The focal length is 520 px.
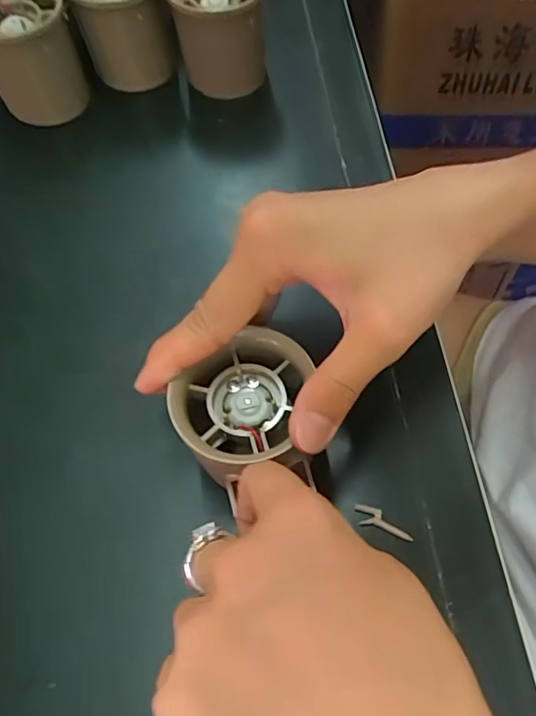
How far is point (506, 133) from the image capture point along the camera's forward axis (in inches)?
19.83

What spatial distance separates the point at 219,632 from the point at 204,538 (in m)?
0.040

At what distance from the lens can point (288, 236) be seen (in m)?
0.181

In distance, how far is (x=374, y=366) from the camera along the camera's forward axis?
0.181 metres

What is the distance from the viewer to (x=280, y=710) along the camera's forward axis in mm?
113

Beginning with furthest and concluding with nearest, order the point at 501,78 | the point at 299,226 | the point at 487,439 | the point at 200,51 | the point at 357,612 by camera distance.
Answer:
the point at 501,78 → the point at 487,439 → the point at 200,51 → the point at 299,226 → the point at 357,612

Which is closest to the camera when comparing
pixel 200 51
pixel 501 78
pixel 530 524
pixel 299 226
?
pixel 299 226

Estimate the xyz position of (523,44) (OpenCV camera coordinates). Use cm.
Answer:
(20.8, -24.7, 43.6)

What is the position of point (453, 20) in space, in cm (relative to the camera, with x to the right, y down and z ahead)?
(14.3, -25.1, 42.2)

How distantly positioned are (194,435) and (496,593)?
0.198 meters

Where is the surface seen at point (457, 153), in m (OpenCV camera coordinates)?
(0.187, -0.194, 0.521)

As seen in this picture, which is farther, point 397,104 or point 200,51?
point 397,104

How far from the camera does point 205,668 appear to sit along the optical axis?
12.2 centimetres

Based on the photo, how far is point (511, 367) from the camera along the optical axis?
0.408m

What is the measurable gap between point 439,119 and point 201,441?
426 millimetres

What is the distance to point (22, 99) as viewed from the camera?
0.344 metres

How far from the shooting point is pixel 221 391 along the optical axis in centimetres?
21.4

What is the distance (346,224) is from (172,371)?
8.2cm

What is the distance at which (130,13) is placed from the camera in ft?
1.072

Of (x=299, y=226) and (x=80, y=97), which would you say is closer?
(x=299, y=226)

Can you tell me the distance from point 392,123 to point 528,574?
402mm

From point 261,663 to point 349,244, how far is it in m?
0.131
